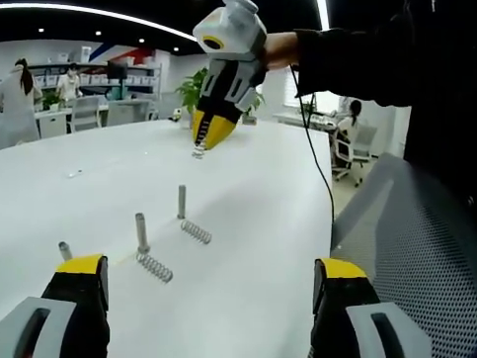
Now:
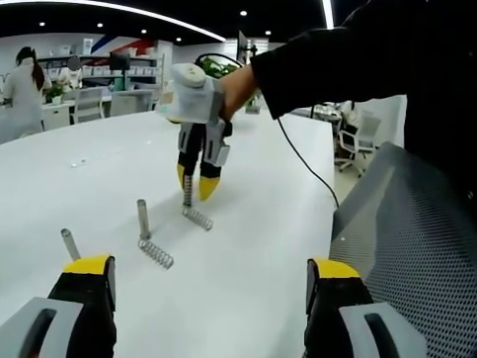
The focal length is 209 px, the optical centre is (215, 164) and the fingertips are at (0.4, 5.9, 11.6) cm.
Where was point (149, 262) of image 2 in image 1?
[147, 275]
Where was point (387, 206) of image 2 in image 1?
[387, 214]
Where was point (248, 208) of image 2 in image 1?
[246, 219]
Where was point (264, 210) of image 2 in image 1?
[262, 221]
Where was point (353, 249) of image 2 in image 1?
[352, 258]
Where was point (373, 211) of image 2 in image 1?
[373, 219]
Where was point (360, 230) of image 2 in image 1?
[360, 240]
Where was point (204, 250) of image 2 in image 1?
[203, 263]
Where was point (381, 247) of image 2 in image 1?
[381, 255]
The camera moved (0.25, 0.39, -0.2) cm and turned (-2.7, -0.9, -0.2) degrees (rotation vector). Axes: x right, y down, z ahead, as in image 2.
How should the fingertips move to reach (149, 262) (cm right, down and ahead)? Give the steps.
In image 1: (147, 275)
Lens distortion: too large to triangulate
Depth: about 22.4 cm
Right of the camera: about -8.0 cm
Down from the camera: about 11.8 cm
Offset = (right, down, depth) - fingertips = (-8.0, 11.8, 22.4) - (0.4, 5.9, 11.6) = (-8.4, 5.9, 10.8) cm
Is that point where the fingertips would close? no
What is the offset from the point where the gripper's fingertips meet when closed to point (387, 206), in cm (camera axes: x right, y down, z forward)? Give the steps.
In image 1: (387, 214)
Lens distortion: too large to triangulate
Depth: about 21.6 cm
Right of the camera: about 24.2 cm
Down from the camera: about 5.9 cm
Offset = (right, down, depth) - fingertips = (24.2, 5.9, 21.6) - (0.4, 5.9, 11.6) = (23.8, 0.0, 10.0) cm
Is that point where the fingertips would close? no
